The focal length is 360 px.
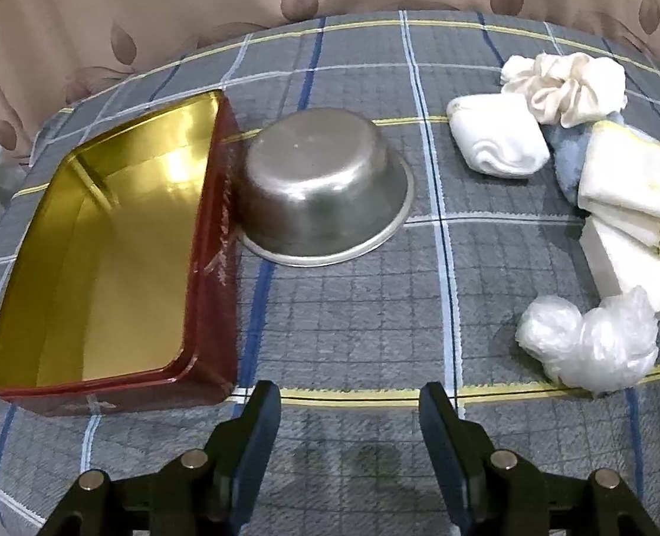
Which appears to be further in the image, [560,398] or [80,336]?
[80,336]

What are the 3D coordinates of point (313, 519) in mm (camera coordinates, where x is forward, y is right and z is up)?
(134, -9, -113)

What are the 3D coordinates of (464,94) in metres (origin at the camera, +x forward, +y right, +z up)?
(0.296, 0.124, 0.166)

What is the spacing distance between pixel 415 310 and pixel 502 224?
8.4 cm

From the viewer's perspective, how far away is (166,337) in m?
0.202

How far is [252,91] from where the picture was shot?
34.2 cm

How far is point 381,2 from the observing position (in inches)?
15.45

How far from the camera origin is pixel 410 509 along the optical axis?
0.130 m

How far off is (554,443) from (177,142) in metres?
0.357

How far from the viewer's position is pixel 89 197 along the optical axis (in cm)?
29.7

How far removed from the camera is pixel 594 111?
7.06 inches

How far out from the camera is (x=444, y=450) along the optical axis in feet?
0.272

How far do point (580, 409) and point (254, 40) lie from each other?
20.76 inches

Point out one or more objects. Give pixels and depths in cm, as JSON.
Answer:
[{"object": "cream scrunchie", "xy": [567, 83], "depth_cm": 19.9}, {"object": "red tin", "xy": [107, 263], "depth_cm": 24.5}, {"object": "plastic bag", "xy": [588, 345], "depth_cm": 12.8}, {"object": "upturned steel bowl", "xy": [325, 192], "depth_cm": 19.9}]

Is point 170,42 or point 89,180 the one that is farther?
point 170,42

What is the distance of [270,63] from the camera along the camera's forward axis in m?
0.373

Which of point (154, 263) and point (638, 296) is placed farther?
point (154, 263)

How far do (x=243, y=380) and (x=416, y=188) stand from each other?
163 millimetres
